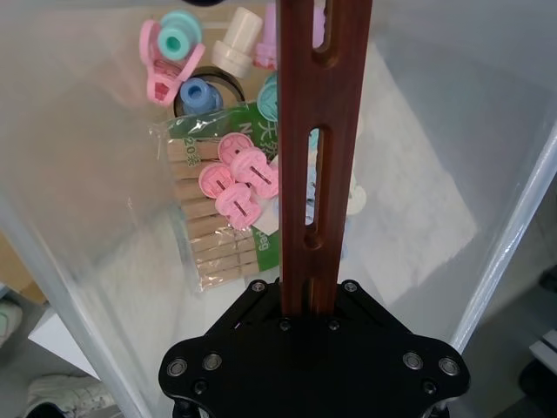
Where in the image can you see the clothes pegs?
(226,183)

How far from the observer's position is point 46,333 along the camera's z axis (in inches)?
15.34

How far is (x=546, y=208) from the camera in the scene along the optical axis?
46.33 inches

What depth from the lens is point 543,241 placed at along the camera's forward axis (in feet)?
4.075

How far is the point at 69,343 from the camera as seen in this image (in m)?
0.398

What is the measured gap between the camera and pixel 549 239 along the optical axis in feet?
4.059
